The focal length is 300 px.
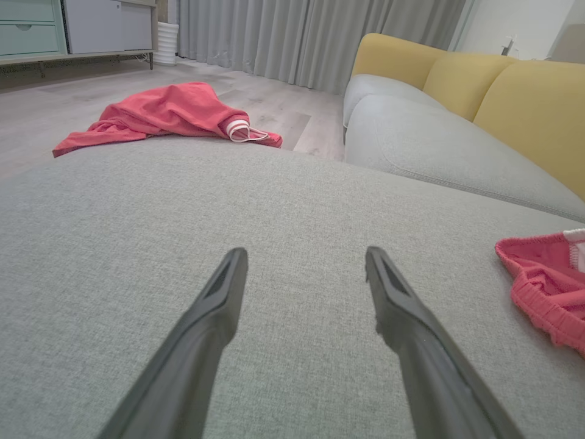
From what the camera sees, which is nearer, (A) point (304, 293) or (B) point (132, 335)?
(B) point (132, 335)

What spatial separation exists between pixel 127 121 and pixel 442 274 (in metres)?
0.434

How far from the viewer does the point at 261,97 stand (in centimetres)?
263.6

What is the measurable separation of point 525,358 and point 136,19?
2997 mm

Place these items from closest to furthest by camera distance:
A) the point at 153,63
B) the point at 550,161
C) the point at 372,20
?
the point at 550,161 < the point at 153,63 < the point at 372,20

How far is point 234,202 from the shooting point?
296mm

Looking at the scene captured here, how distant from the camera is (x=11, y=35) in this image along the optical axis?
58.89 inches

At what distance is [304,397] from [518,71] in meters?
1.657

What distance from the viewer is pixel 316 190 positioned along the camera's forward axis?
34.7cm

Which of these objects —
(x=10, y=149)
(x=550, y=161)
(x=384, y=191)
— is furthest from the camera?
(x=10, y=149)

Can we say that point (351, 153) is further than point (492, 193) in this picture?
Yes

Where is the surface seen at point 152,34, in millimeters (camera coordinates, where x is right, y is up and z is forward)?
(-1178, 1557, 2563)

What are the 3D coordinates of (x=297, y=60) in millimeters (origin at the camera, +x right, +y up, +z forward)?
(60, 1864, 3539)

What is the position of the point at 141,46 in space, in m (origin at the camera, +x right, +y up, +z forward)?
(-1.222, 1.410, 2.478)

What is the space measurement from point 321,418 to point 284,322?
0.060 metres

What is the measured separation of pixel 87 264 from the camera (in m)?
0.208

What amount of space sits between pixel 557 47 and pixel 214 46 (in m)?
3.352

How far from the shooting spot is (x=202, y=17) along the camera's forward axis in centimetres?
348.3

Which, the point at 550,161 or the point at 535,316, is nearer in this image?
the point at 535,316

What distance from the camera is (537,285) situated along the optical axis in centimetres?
22.3

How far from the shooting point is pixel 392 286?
85 mm

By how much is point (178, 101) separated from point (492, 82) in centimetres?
166.7

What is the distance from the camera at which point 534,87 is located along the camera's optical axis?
109.6 centimetres
